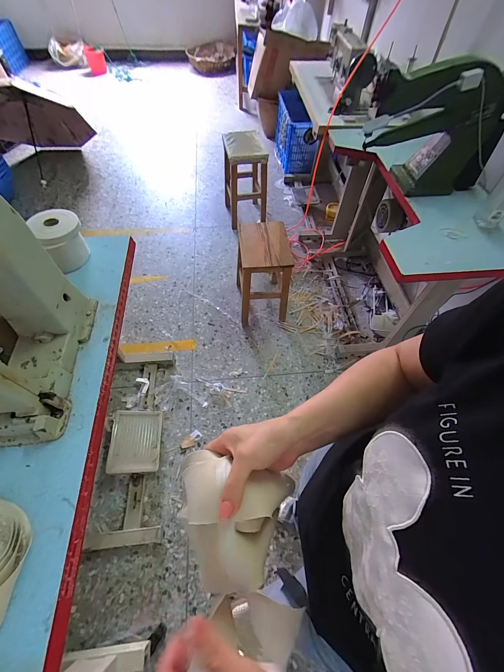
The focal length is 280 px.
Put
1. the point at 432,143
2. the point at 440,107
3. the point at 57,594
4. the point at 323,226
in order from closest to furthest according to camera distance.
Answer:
the point at 57,594 < the point at 440,107 < the point at 432,143 < the point at 323,226

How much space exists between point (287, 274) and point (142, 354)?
863 mm

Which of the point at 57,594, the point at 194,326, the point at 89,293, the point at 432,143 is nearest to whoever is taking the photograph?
the point at 57,594

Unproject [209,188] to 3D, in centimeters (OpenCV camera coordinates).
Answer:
(-37.1, -128.3, 242.8)

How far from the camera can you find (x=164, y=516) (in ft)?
3.74

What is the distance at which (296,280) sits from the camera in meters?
1.90

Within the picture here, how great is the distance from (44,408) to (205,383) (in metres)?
0.92

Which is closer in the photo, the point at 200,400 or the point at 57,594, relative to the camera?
the point at 57,594

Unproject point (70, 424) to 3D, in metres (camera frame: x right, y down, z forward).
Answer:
(-0.388, 0.190, 0.597)

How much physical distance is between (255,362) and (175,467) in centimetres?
64.9

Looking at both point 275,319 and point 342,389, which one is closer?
point 342,389

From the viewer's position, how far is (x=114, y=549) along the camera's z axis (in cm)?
106.4

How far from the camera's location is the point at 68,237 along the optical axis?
0.79 metres

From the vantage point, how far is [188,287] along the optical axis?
181.8 cm

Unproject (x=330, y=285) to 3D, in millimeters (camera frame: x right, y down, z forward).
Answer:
(528, -338, 1876)

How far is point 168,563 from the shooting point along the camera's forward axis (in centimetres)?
107.3

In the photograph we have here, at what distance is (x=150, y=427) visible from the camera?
127.6 cm

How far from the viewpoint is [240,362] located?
154.8 centimetres

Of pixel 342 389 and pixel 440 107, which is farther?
pixel 440 107

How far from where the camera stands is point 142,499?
1.17m

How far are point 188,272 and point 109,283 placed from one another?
1112 millimetres

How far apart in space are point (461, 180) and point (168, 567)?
74.30 inches

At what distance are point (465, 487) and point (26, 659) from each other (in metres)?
0.65
